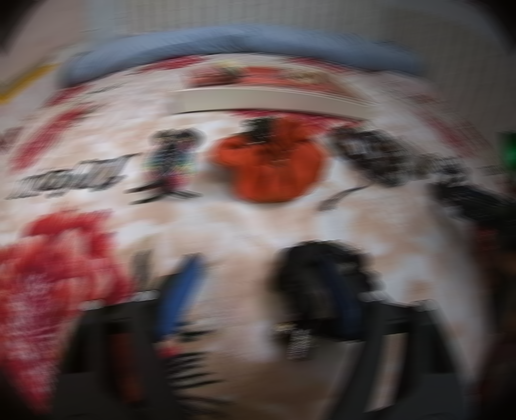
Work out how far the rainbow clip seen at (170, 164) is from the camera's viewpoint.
It's about 15.2 centimeters away.

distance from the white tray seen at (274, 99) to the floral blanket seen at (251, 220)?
That's roughly 20.1 centimeters.

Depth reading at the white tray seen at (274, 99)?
The white tray seen at (274, 99) sits about 25.9 centimeters away.

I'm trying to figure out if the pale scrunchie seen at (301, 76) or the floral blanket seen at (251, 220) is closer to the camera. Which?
The floral blanket.

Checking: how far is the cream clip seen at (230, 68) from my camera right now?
The depth is 32.8 centimeters.

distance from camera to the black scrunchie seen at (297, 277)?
Depth: 9.6 centimeters.

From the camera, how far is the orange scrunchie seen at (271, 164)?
Roughly 15.5 centimeters from the viewpoint.

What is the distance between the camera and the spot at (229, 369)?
Depth: 7.7 centimeters.

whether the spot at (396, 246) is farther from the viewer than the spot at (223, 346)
yes

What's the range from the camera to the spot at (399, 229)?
About 13.8 centimeters from the camera.

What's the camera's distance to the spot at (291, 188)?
Estimated at 14.5 centimeters.

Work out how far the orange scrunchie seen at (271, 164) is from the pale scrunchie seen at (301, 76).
~37.7 centimeters

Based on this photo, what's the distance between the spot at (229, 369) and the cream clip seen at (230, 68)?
About 44.0 centimeters apart.

